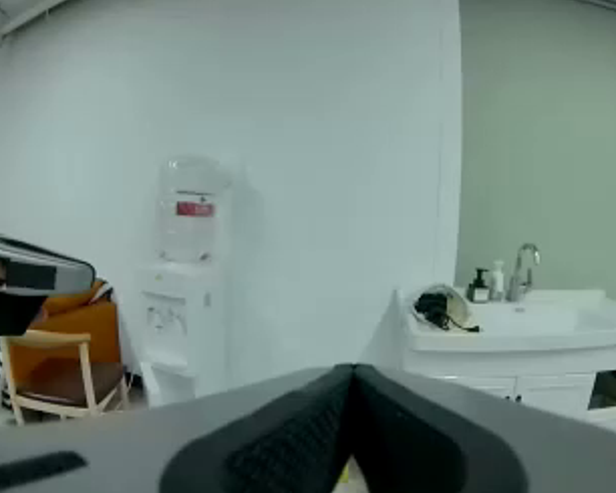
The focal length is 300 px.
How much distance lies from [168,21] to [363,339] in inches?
86.59

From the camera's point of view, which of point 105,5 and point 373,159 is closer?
point 373,159

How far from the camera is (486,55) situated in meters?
1.26

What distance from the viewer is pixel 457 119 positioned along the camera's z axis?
3.925 ft

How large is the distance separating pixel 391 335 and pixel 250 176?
1020mm

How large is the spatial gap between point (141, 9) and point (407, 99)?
193.4 centimetres

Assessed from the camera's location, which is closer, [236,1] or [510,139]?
[510,139]

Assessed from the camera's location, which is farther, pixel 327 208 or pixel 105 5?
pixel 105 5

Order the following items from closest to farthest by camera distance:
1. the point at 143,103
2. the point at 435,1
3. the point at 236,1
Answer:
the point at 435,1, the point at 236,1, the point at 143,103

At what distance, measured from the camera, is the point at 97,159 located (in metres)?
1.77

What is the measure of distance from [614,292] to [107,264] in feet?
9.80

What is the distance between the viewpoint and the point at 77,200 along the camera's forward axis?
1.84 meters

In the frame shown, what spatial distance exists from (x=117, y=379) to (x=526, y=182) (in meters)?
2.14

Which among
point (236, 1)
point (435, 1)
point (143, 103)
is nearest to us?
point (435, 1)

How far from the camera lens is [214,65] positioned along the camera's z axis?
4.932 feet

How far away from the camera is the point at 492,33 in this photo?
48.71 inches

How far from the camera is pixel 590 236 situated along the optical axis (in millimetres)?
1189

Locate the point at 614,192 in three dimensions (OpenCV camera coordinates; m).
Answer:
(1.641, -0.259, 1.131)

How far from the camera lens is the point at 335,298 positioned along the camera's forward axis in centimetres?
141.0

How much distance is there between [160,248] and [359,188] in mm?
961

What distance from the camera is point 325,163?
4.511ft

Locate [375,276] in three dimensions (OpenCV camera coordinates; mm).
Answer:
(302, 140, 1350)

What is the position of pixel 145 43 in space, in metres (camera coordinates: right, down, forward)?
(-1.091, -1.273, 1.632)
